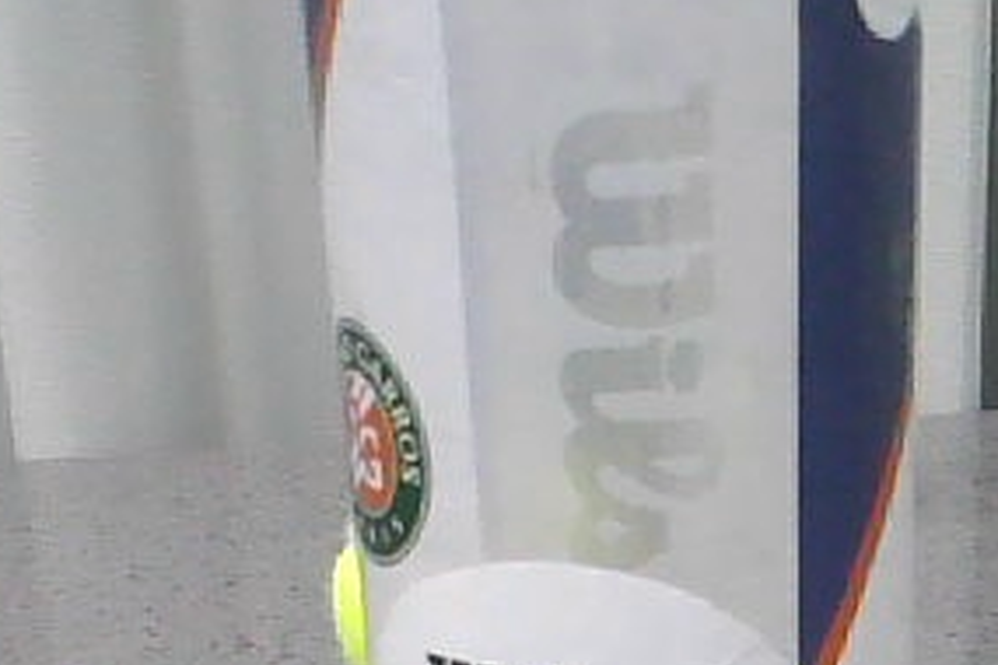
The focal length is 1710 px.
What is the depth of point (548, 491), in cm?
19.5
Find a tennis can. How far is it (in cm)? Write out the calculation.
Location: (635, 390)
Edges: (348, 442), (908, 442)
Apparent size = 908 - 348 = 560 px
Physical size ≈ 6.8 cm
Distance = focal length × physical size / apparent size = 1710 × 6.8 / 560 = 20.8 cm
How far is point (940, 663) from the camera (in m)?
0.429
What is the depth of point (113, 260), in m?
0.647
